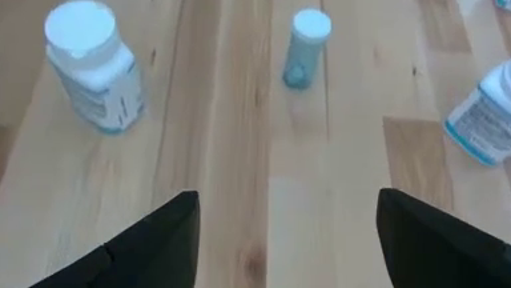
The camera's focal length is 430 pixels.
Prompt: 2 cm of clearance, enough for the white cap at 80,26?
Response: no

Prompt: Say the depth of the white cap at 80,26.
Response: 242 mm

